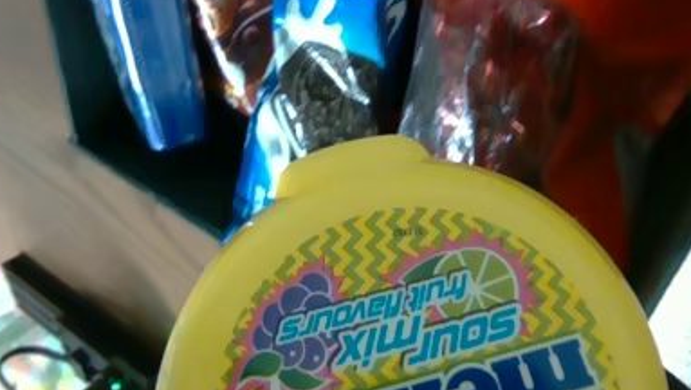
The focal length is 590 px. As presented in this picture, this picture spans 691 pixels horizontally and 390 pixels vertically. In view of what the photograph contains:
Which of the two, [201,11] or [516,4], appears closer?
[516,4]

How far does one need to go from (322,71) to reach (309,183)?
3.04 inches

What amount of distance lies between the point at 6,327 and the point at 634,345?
4.081 feet

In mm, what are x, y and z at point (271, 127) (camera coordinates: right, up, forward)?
(-20, 19, 165)

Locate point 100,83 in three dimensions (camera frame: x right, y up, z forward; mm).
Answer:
(-86, 40, 214)

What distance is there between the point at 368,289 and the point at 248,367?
0.016 meters

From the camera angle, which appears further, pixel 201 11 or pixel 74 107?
pixel 74 107

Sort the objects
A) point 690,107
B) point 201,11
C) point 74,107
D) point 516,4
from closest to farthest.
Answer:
point 516,4
point 690,107
point 201,11
point 74,107

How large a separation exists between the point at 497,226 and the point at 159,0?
132mm

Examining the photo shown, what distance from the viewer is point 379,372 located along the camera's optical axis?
0.222ft

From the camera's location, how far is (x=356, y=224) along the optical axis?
73 mm

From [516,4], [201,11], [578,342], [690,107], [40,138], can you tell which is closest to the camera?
[578,342]

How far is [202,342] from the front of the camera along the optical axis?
0.071 metres

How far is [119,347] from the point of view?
0.522 m

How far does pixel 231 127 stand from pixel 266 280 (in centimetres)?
15.0

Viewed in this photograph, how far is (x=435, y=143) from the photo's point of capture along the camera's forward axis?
150 millimetres

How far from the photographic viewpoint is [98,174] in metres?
0.415

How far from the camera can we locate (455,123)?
0.473 ft

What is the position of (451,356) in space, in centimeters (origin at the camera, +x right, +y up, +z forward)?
(1.2, -1.8, 6.7)

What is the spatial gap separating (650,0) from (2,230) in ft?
2.103

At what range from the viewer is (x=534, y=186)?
0.144m

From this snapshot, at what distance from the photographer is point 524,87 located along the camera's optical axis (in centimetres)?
13.5

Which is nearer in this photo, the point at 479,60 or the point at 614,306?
the point at 614,306
